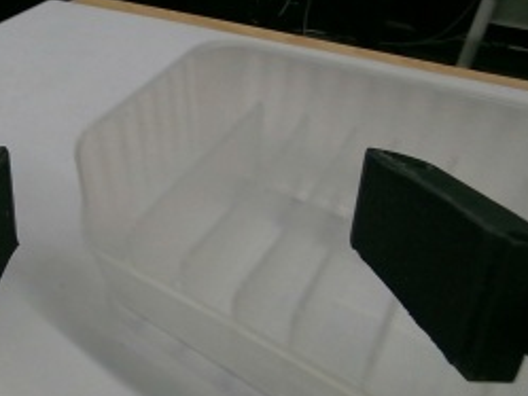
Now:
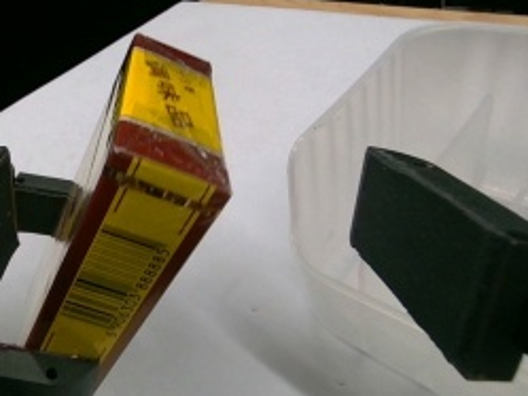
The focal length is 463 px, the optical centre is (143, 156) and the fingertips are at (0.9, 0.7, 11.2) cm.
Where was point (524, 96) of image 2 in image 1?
[284, 105]
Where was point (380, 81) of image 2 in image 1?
[172, 84]
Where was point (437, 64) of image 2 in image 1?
[224, 74]
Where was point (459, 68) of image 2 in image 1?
[240, 79]
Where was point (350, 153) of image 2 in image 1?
[144, 146]
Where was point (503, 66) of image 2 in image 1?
[270, 79]
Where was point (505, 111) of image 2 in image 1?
[273, 116]
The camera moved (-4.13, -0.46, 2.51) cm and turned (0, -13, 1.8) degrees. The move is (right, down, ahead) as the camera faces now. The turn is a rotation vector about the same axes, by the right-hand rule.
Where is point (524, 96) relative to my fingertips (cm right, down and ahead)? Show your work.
In image 1: (284, 105)
Lens distortion: small
Without the rotation = (284, 105) rotated by (0, 13, -1.8) degrees = (408, 93)
Disparity in x = 408 − 524 = -116 px
Pixels from centre = 408 − 143 = 265 px
Depth = (focal length × move right − pixels from centre × move ahead) / disparity = (463 × (-4.13) − 265 × 2.51) / (-116) = (-1912.19 − 665.15) / (-116) = -2577.34 / (-116) = 22.2 cm
Right of the camera ≈ 18.5 cm
Down from the camera ≈ -2.9 cm
Offset = (right, down, depth) − fingertips = (18.5, -2.9, 22.2) − (0.9, 0.7, 11.2) = (17.6, -3.6, 11.0) cm
Is that point where the fingertips would close? no
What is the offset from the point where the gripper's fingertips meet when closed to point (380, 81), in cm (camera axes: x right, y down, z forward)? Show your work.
In image 1: (172, 84)
Lens distortion: small
Without the rotation = (172, 84) rotated by (0, 13, -1.8) degrees = (278, 78)
Disparity in x = 278 − 380 = -102 px
Pixels from centre = 278 − 143 = 135 px
Depth = (focal length × move right − pixels from centre × move ahead) / disparity = (463 × (-4.13) − 135 × 2.51) / (-102) = (-1912.19 − 338.85) / (-102) = -2251.04 / (-102) = 22.1 cm
Right of the camera = (x − centre x) × depth / focal length = (380 − 143) × 22.1 / 463 = 11.3 cm
Down from the camera = (y − centre y) × depth / focal length = (81 − 156) × 22.1 / 463 = -3.6 cm
Offset = (right, down, depth) − fingertips = (11.3, -3.6, 22.1) − (0.9, 0.7, 11.2) = (10.4, -4.3, 10.9) cm
Is that point where the fingertips would close? no
